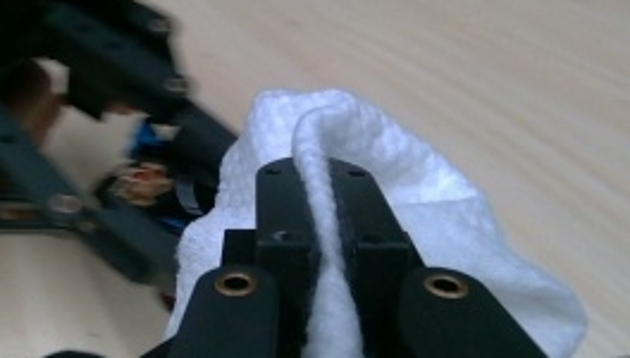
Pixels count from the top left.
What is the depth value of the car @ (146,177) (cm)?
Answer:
about 15.8 cm
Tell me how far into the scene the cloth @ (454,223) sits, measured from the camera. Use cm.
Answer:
about 11.7 cm
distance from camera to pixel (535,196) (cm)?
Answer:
about 22.9 cm
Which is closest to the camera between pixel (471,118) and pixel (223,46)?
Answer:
pixel (471,118)
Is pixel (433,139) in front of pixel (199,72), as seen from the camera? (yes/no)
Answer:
yes
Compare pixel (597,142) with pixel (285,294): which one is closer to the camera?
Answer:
pixel (285,294)
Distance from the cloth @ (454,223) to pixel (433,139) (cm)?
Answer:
about 14.1 cm
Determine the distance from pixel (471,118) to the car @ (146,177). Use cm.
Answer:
about 16.7 cm
